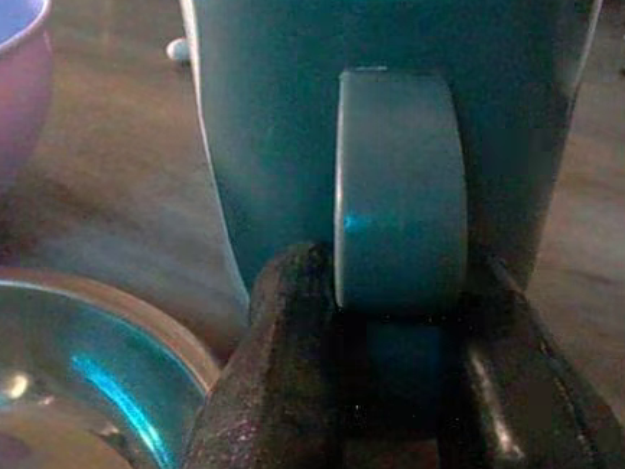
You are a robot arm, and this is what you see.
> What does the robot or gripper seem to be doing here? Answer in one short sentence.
It seems to be gripping or reaching for a mug by its handle.
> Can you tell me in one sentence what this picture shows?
Dark gripper fingers are at the handle of a teal mug on a wood-look surface, with a shiny metal bowl and part of a pink container off to the left.
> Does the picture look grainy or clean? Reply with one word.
Grainy
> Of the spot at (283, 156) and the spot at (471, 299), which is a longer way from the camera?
spot at (283, 156)
